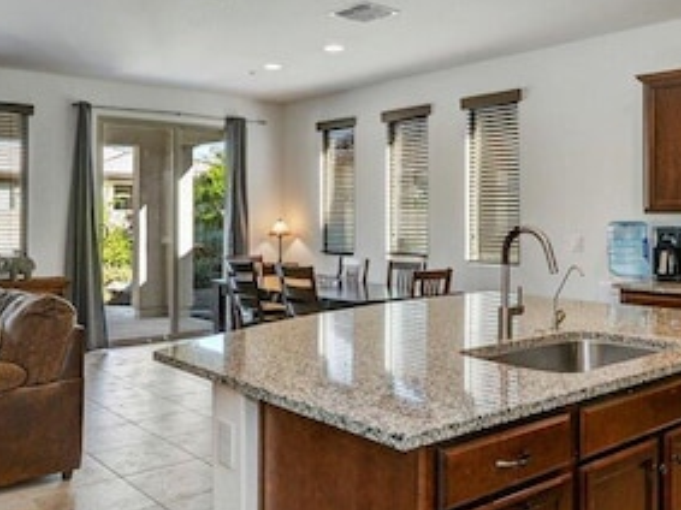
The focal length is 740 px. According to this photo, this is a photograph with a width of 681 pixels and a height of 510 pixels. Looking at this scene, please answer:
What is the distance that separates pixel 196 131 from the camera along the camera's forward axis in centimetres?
815

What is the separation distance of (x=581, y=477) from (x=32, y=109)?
644 cm

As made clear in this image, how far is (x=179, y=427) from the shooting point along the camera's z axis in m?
4.78

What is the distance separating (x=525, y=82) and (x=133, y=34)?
316 cm

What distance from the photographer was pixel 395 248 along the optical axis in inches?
292

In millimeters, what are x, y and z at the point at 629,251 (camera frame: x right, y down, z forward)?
(2028, -35, 5203)

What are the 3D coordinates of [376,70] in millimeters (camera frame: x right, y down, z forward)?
(338, -1744, 6860)

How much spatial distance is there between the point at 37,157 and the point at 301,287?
132 inches

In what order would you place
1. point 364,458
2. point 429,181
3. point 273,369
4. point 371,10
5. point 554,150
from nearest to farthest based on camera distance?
point 364,458 → point 273,369 → point 371,10 → point 554,150 → point 429,181

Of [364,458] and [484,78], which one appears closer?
[364,458]

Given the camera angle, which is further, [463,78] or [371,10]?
[463,78]

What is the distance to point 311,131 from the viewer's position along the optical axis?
839cm

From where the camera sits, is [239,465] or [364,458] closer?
[364,458]

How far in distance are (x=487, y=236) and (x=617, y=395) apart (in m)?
4.49

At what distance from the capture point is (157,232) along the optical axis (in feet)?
26.2

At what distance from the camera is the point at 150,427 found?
189 inches

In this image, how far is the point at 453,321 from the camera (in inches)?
119

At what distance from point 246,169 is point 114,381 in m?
3.23

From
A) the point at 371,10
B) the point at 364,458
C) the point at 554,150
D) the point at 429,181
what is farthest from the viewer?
the point at 429,181

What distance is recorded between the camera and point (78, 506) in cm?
353

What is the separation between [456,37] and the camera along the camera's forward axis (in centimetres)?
553

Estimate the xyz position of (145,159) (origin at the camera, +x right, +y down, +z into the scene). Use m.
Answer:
(-2.11, -1.04, 7.90)

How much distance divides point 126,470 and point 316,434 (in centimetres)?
249
